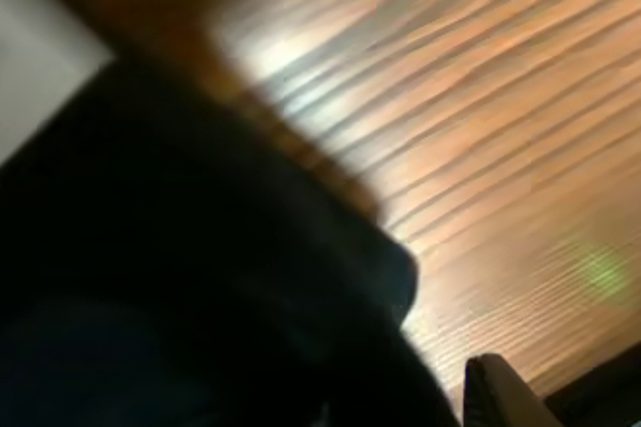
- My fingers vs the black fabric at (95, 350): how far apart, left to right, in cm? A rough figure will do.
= 6 left
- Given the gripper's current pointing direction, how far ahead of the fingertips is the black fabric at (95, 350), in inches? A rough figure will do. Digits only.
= 1
